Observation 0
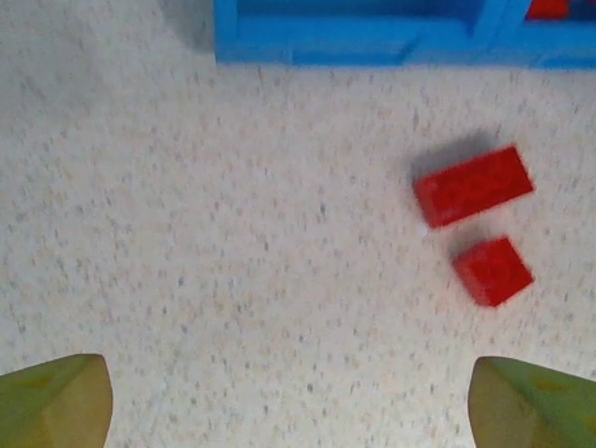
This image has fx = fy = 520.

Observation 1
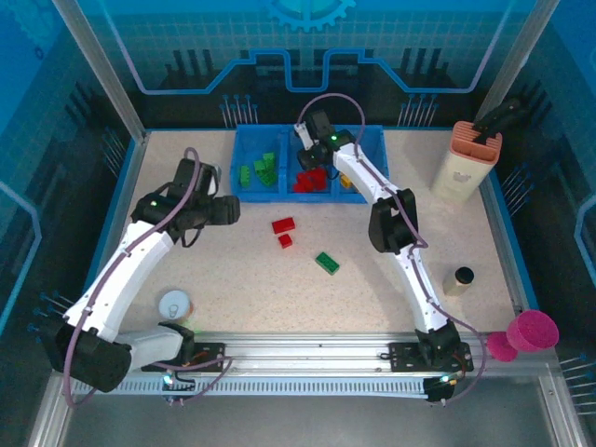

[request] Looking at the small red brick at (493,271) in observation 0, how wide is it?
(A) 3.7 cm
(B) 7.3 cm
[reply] A
